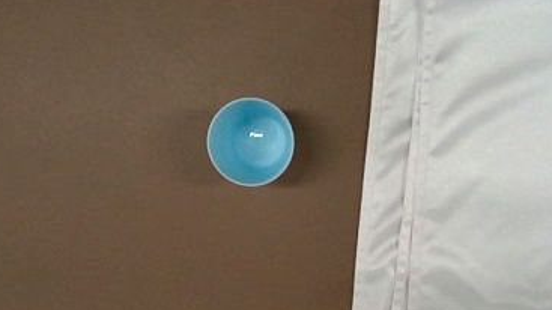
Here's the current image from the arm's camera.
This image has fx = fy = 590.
- Before I pick it up, is the blue cup @ (250, 131) wider than 200 millimeters?
= no
